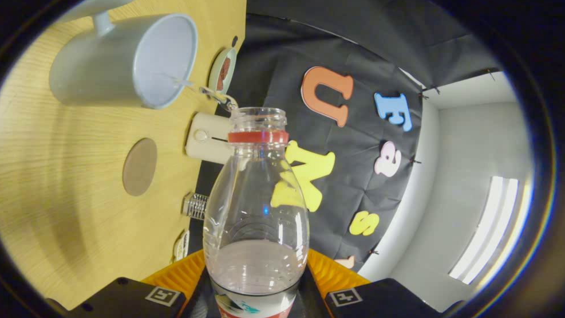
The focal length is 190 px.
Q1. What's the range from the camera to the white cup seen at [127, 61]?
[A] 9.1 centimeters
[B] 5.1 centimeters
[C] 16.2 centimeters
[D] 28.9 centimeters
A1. [B]

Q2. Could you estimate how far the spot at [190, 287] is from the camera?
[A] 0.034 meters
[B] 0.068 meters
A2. [B]

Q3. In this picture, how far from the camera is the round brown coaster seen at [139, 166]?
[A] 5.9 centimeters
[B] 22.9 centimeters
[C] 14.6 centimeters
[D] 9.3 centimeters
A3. [B]

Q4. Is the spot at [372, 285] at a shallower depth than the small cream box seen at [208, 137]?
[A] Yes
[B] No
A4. [A]

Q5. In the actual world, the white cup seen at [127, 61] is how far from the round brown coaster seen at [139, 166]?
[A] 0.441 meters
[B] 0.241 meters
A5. [B]

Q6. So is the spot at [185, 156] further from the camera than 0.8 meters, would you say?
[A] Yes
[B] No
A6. [B]

